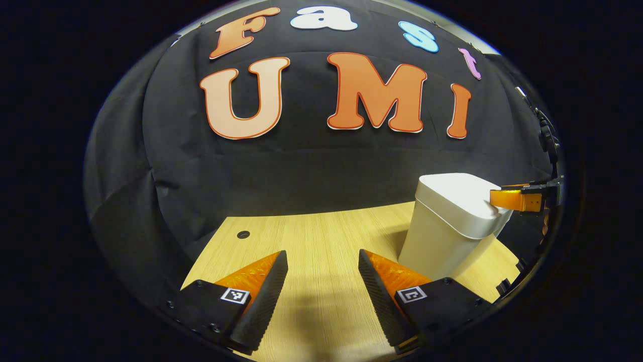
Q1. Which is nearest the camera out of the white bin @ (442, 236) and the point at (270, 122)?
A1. the white bin @ (442, 236)

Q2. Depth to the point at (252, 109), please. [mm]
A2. It's 447 millimeters away.

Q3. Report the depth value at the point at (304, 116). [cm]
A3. The point at (304, 116) sits about 48.2 centimeters away.

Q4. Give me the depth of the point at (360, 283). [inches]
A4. 13.4 inches, roughly.

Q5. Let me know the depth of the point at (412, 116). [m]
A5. 0.511 meters or so.

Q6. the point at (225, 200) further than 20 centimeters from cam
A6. yes

